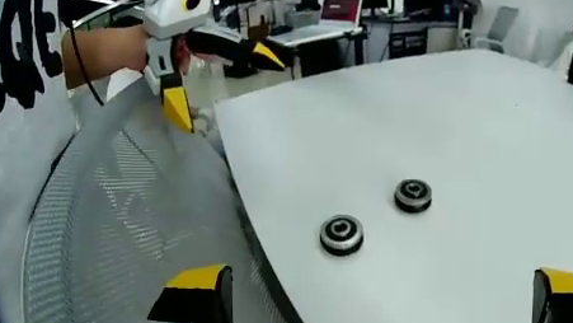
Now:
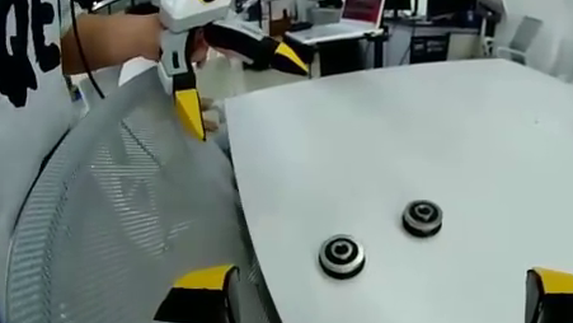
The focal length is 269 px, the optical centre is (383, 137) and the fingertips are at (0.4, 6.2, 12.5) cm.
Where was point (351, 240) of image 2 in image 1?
[349, 219]
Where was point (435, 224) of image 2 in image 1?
[425, 200]
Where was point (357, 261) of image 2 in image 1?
[355, 238]
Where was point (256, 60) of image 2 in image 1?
[235, 61]
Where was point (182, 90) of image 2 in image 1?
[170, 89]
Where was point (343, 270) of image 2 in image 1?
[343, 246]
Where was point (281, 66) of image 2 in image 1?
[260, 64]
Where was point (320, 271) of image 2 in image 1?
[322, 249]
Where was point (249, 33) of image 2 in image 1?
[228, 37]
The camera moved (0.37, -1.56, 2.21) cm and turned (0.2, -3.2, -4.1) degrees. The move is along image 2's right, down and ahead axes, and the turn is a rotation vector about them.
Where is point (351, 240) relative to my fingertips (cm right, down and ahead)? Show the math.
In image 1: (349, 219)
Lens distortion: too large to triangulate
Depth by eye ≈ 24.0 cm
Right of the camera ≈ -3.1 cm
Down from the camera ≈ 9.8 cm
From the fingertips = (right, down, depth) − fingertips = (-3.1, 9.8, 24.0) − (0.4, 6.2, 12.5) = (-3.5, 3.6, 11.5) cm
If I closed now, would that point be between the fingertips? no
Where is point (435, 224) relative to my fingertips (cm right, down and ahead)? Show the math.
In image 1: (425, 200)
Lens distortion: too large to triangulate
Depth by eye ≈ 26.0 cm
Right of the camera ≈ 5.2 cm
Down from the camera ≈ 8.9 cm
From the fingertips = (right, down, depth) − fingertips = (5.2, 8.9, 26.0) − (0.4, 6.2, 12.5) = (4.8, 2.7, 13.5) cm
If I closed now, would that point be between the fingertips? no
